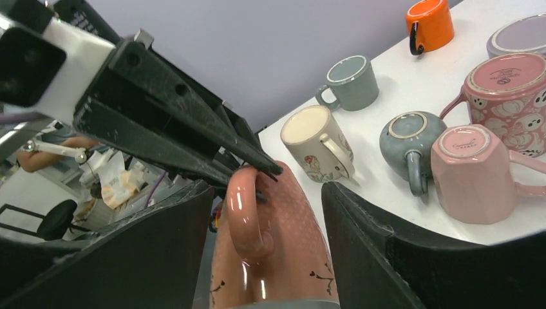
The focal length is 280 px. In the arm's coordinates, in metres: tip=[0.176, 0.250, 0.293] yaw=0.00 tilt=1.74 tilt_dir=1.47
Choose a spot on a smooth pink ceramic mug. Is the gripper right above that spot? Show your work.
Smooth pink ceramic mug: at (478, 190)
Spot straight below the gripper: (289, 213)
Gap right in the image: about 0.138 m
Gap up in the image: about 0.108 m
Image right, in the arm's axes = (cos(yaw), sin(yaw)) = (cos(0.00), sin(0.00)) = (1.000, 0.000)
Image up, in the arm's axes = (-sin(yaw), cos(yaw)) = (0.000, 1.000)
Move = gap right * image right + gap up * image up = 0.138 * (1.000, 0.000) + 0.108 * (0.000, 1.000) = (0.138, 0.108) m
New position = tip + move = (0.176, 0.250) + (0.138, 0.108) = (0.314, 0.358) m
Length of the move = sqrt(0.138^2 + 0.108^2) = 0.175 m
Lined up (within 0.02 m)? 0.175 >= 0.02, so no
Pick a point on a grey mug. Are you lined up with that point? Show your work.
Grey mug: at (410, 133)
Spot straight below the gripper: (289, 213)
Gap right in the image: about 0.109 m
Gap up in the image: about 0.214 m
Image right, in the arm's axes = (cos(yaw), sin(yaw)) = (cos(0.00), sin(0.00)) = (1.000, 0.000)
Image up, in the arm's axes = (-sin(yaw), cos(yaw)) = (0.000, 1.000)
Move = gap right * image right + gap up * image up = 0.109 * (1.000, 0.000) + 0.214 * (0.000, 1.000) = (0.109, 0.214) m
New position = tip + move = (0.176, 0.250) + (0.109, 0.214) = (0.285, 0.464) m
Length of the move = sqrt(0.109^2 + 0.214^2) = 0.240 m
Lined up (within 0.02 m)? 0.240 >= 0.02, so no
